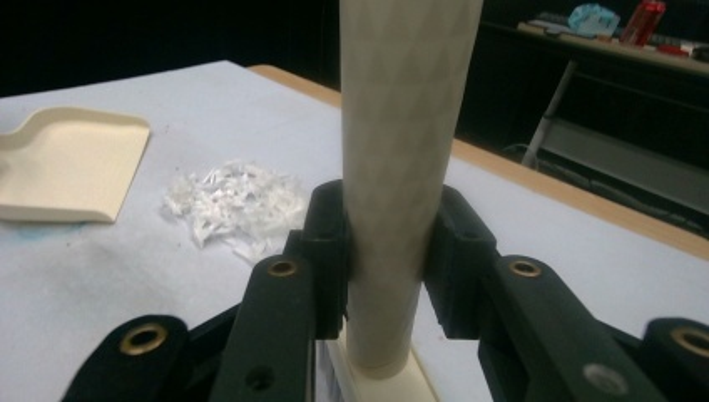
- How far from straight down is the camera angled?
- 54°.
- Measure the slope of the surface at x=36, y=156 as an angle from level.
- 1°.
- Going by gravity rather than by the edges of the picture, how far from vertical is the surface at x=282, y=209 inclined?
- 89°.
